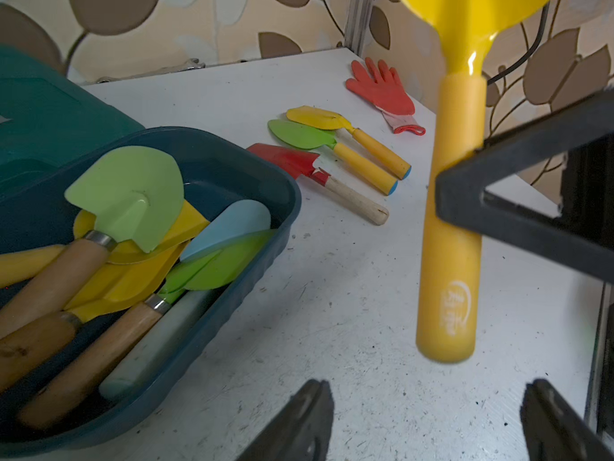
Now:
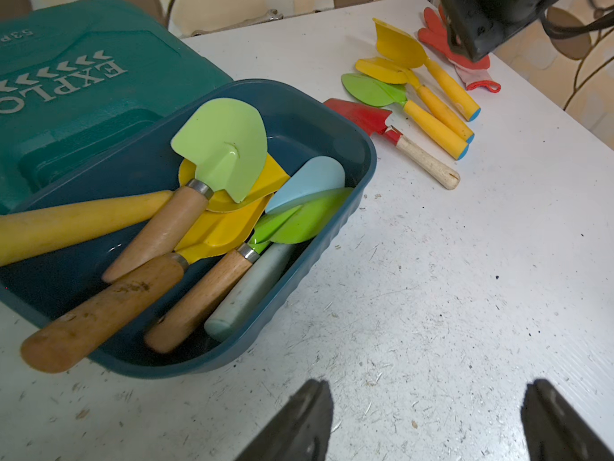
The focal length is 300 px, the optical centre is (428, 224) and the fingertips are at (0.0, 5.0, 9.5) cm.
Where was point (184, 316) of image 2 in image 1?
[74, 382]
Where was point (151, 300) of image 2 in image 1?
[30, 366]
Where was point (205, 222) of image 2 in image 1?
[105, 276]
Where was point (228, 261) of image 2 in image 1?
[133, 315]
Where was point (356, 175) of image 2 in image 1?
[281, 216]
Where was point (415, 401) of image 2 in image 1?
[349, 437]
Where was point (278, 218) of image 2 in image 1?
[194, 265]
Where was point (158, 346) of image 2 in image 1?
[37, 420]
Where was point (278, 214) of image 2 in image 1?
[194, 261]
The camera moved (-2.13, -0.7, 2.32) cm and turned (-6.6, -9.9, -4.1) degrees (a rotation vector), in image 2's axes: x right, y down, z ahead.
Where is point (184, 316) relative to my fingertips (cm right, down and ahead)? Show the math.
In image 1: (74, 382)
Lens distortion: small, but non-square pixels can throw off triangulation
Depth ≈ 21.8 cm
Right of the camera ≈ -17.8 cm
Down from the camera ≈ 6.3 cm
From the fingertips = (right, down, depth) - fingertips = (-17.8, 6.3, 21.8) - (0.0, 5.0, 9.5) = (-17.8, 1.3, 12.3) cm
Between the fingers? no
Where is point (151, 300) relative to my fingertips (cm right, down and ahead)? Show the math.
In image 1: (30, 366)
Lens distortion: small, but non-square pixels can throw off triangulation
Depth ≈ 19.0 cm
Right of the camera ≈ -17.6 cm
Down from the camera ≈ 4.5 cm
From the fingertips = (right, down, depth) - fingertips = (-17.6, 4.5, 19.0) - (0.0, 5.0, 9.5) = (-17.6, -0.5, 9.5) cm
Between the fingers? no
